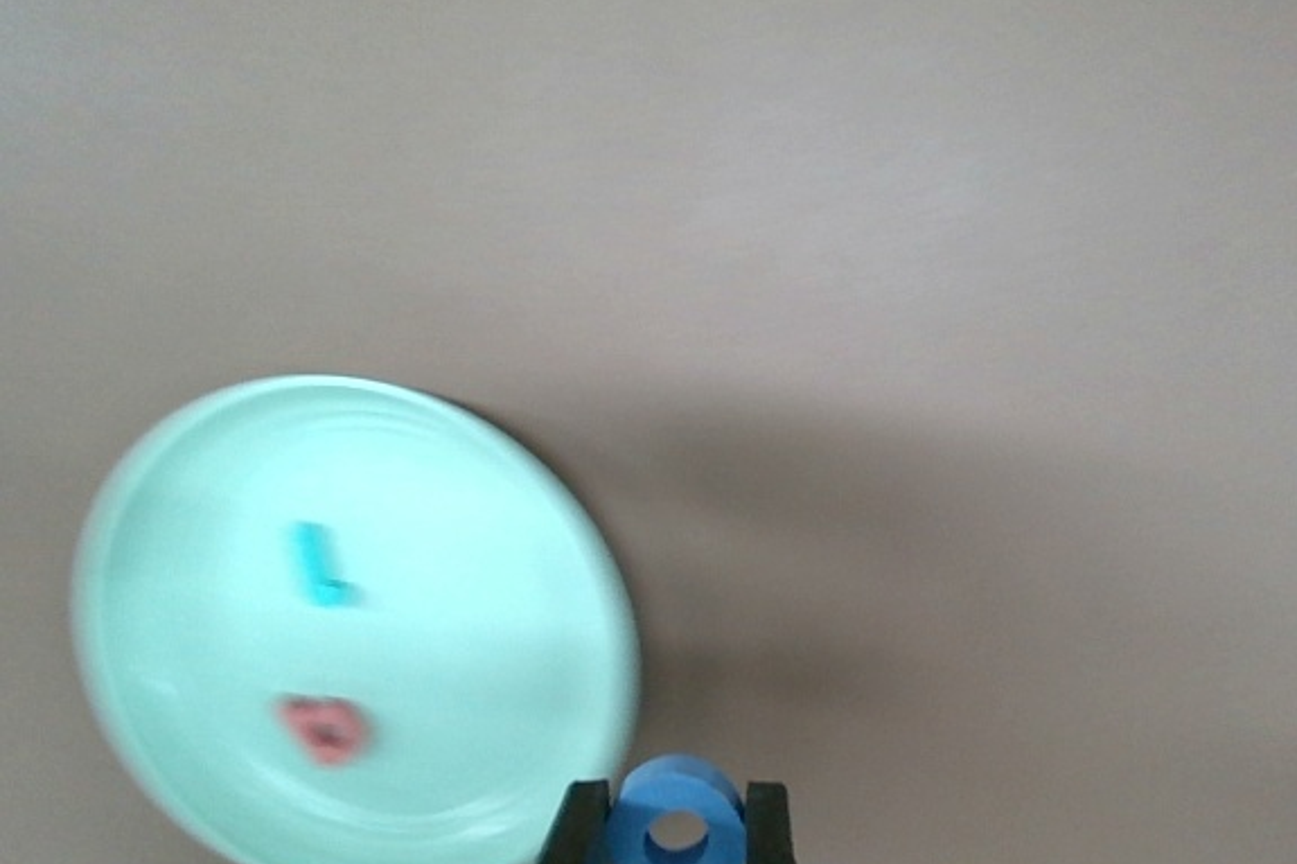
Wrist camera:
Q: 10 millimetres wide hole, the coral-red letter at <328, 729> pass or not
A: nope
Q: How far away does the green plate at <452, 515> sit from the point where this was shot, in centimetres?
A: Close to 31.2 centimetres.
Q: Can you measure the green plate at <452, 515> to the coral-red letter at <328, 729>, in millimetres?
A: Around 102 millimetres, point to point.
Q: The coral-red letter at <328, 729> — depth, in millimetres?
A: That's 334 millimetres.
